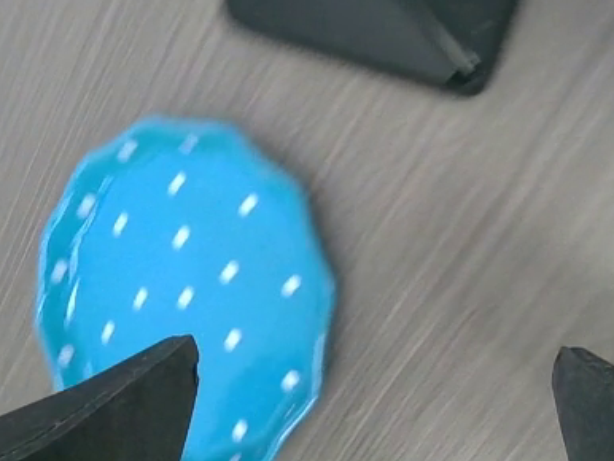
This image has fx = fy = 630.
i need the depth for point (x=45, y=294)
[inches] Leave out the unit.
15.1

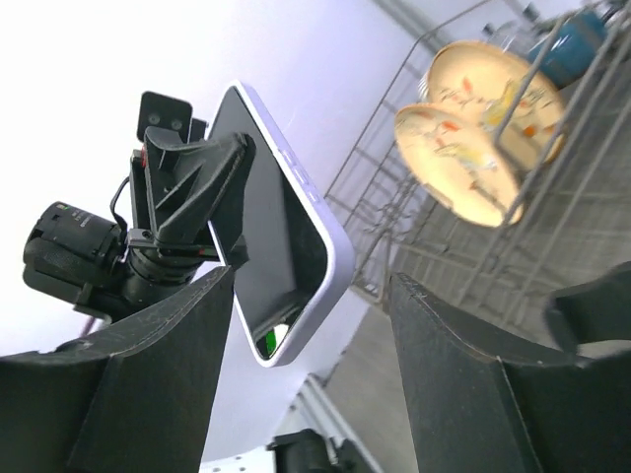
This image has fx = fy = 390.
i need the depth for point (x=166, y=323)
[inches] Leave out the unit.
3.6

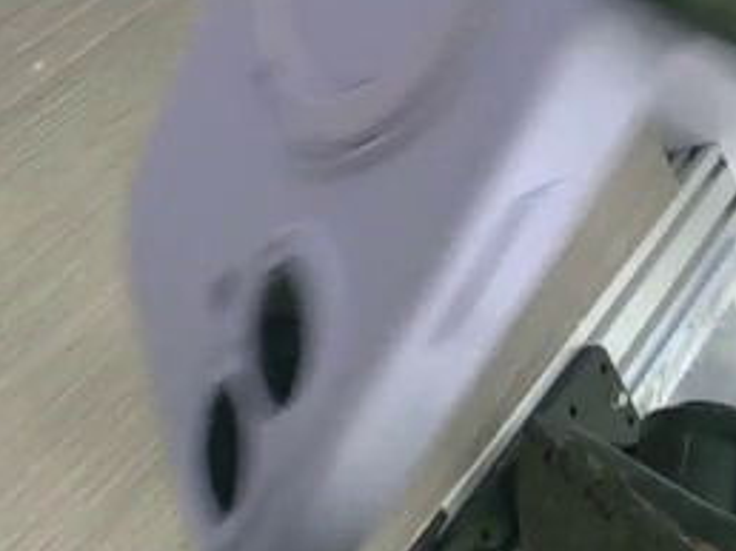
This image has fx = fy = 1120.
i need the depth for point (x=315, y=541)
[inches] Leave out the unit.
4.5

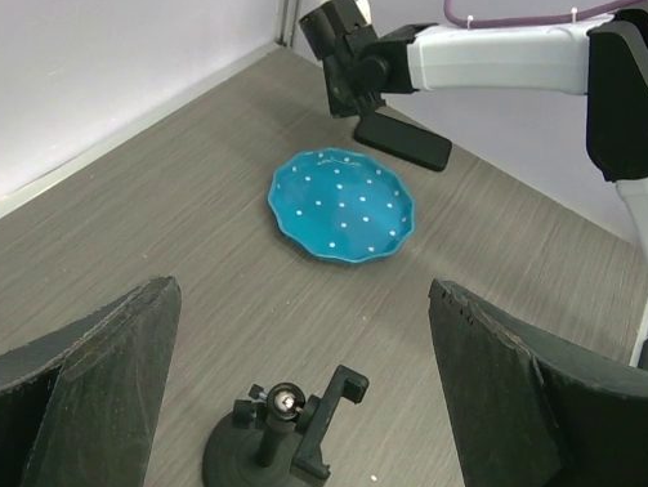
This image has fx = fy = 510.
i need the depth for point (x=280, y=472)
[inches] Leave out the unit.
18.3

